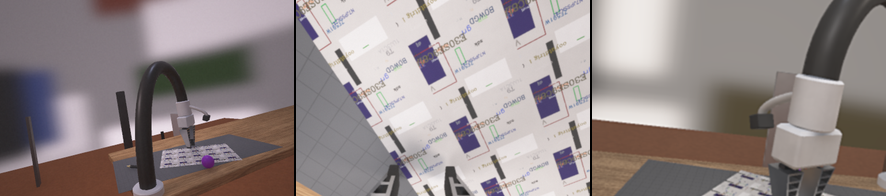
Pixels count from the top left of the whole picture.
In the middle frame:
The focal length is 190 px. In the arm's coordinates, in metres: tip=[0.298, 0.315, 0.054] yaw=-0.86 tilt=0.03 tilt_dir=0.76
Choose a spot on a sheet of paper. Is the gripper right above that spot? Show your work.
Sheet of paper: at (486, 87)
Spot straight below the gripper: (422, 171)
Error right in the image: about 0.042 m
Error up in the image: about 0.070 m
Image right, in the arm's axes = (cos(yaw), sin(yaw)) = (cos(-0.86), sin(-0.86)) = (0.652, -0.758)
Image up, in the arm's axes = (-sin(yaw), cos(yaw)) = (0.758, 0.652)
Move = error right * image right + error up * image up = 0.042 * (0.652, -0.758) + 0.070 * (0.758, 0.652) = (0.080, 0.014) m
Goal = tip + move = (0.298, 0.315) + (0.080, 0.014) = (0.378, 0.329) m
Distance to move = sqrt(0.080^2 + 0.014^2) = 0.081 m
Lined up (within 0.02 m)? 0.081 >= 0.02, so no
